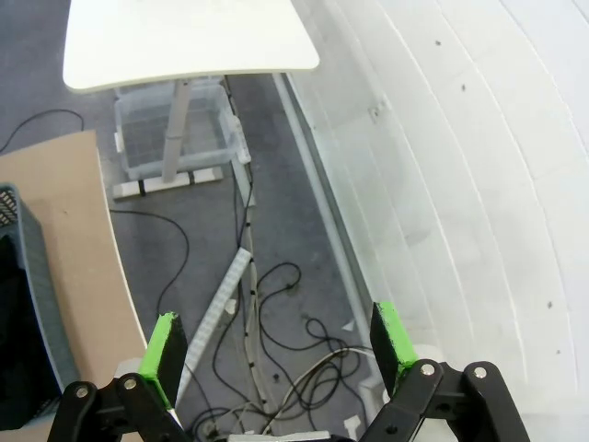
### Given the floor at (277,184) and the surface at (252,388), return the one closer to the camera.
the surface at (252,388)

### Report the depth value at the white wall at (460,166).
3.2 feet

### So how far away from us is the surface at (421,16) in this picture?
3.0 feet

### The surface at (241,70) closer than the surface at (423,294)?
yes

